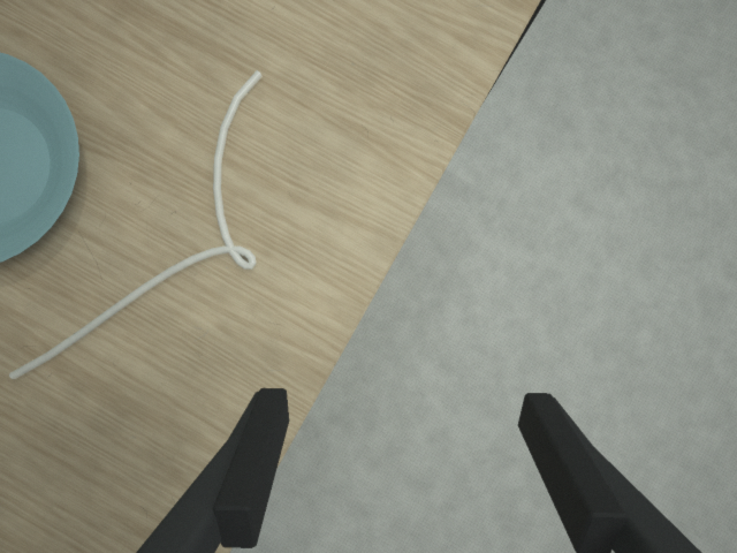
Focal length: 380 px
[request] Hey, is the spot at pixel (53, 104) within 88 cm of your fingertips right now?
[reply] yes
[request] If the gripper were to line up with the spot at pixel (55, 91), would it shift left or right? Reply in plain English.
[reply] Pretty sure it's left.
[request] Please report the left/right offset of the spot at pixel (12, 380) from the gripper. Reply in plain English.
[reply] Roughly 28.7 cm left.
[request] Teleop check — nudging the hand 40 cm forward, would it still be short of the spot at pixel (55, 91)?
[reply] no
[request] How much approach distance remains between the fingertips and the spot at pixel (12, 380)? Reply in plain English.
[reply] It's 15.4 cm.
